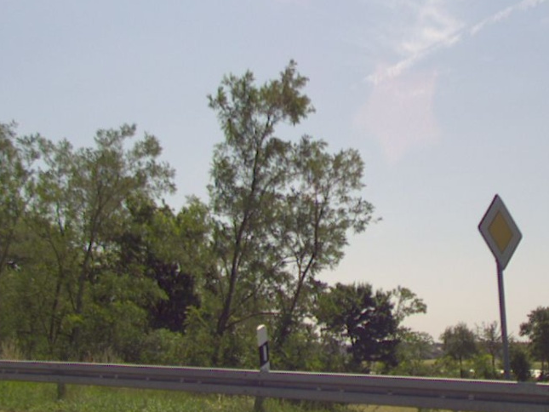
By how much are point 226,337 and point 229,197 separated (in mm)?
3006

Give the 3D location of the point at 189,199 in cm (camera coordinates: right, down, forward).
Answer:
(-196, -12, 1987)

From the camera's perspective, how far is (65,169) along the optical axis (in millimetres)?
24894

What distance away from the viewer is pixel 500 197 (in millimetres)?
8928

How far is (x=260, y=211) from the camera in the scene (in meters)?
17.7

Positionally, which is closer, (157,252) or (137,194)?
(157,252)

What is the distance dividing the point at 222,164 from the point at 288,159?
1.54 m

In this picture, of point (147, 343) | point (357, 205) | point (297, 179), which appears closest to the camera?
point (357, 205)

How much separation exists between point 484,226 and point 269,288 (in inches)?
448

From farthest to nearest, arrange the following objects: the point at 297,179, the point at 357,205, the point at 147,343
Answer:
the point at 297,179, the point at 147,343, the point at 357,205

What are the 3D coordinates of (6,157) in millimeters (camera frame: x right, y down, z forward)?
(-7570, -1301, 24744)

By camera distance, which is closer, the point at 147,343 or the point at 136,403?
the point at 136,403

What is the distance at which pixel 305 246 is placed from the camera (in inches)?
732

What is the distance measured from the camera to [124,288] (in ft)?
66.2

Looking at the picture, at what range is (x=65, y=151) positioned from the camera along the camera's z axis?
27.5m

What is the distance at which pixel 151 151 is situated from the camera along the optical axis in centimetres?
2125

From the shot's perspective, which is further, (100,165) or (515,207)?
(100,165)

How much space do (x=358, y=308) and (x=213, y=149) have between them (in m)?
5.04

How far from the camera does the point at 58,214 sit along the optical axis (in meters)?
23.2

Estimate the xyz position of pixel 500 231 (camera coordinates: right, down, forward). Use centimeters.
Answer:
(238, 26, 884)

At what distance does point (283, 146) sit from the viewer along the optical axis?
790 inches

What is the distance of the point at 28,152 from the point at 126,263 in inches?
171

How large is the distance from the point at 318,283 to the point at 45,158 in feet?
35.2
